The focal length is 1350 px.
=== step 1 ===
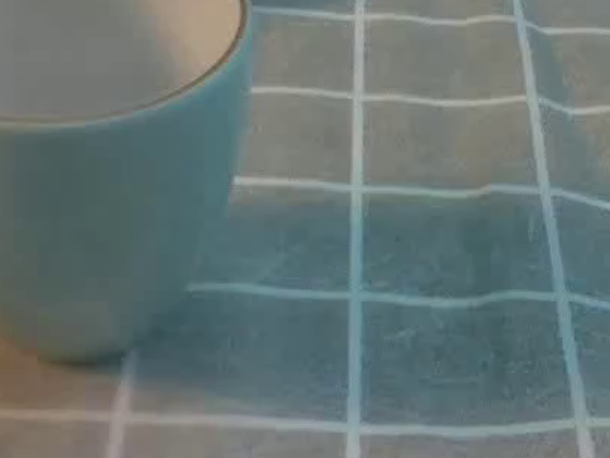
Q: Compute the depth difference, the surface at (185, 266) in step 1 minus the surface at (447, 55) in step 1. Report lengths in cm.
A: -10.7
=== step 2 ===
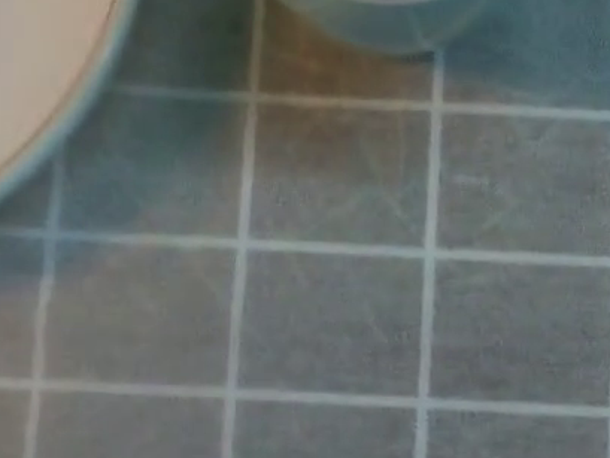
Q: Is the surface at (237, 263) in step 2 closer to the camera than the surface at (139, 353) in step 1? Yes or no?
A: No.
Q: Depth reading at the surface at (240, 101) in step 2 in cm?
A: 35.9
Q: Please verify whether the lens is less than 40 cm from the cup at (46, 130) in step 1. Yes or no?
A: Yes.
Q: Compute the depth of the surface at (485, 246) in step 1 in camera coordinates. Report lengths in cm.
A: 33.0
